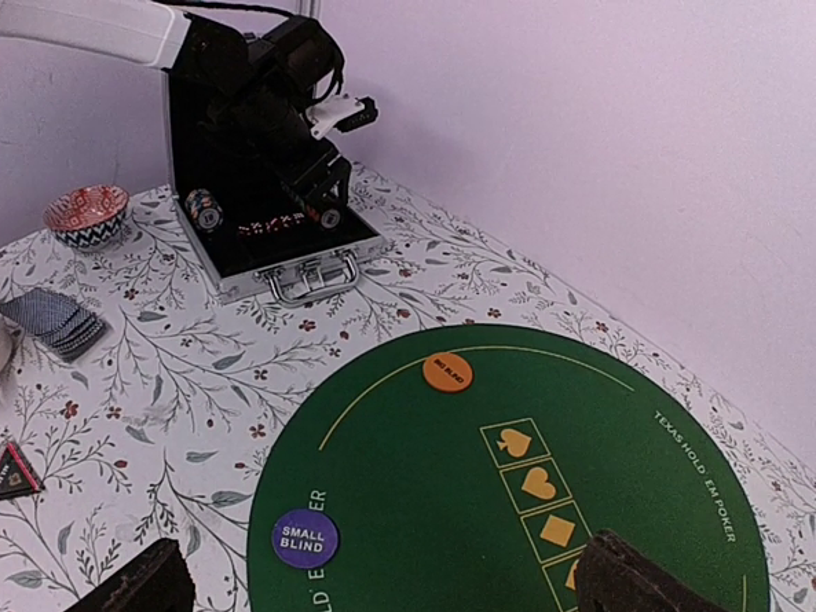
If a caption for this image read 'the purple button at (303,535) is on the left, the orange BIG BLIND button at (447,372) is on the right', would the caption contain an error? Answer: no
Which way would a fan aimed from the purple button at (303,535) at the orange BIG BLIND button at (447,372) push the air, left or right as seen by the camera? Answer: right
